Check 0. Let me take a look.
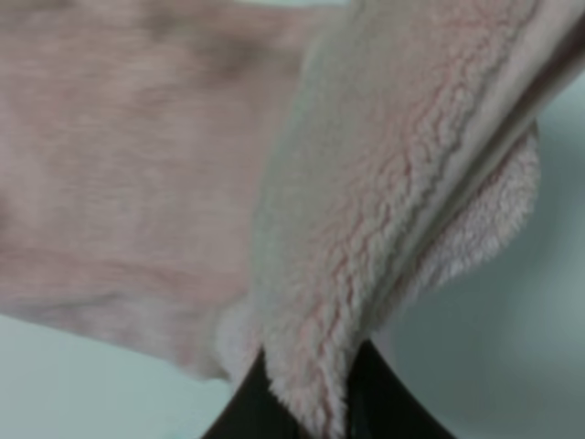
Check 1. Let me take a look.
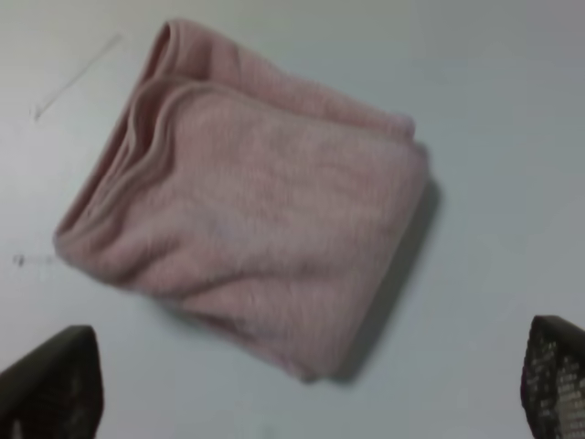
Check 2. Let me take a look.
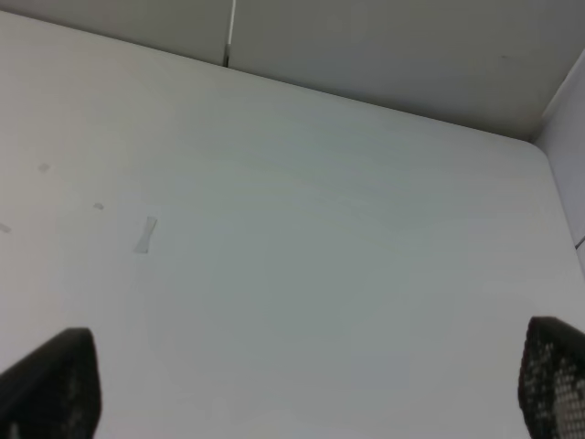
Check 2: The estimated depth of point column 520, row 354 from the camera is 0.48 m.
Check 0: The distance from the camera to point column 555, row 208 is 0.30 m.
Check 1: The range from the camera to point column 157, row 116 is 0.35 m.
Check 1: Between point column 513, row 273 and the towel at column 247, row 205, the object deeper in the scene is point column 513, row 273.
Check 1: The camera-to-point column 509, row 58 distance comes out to 0.43 m.
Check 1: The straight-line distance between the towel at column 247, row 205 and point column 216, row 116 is 0.07 m.
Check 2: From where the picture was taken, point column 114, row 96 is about 0.59 m away.
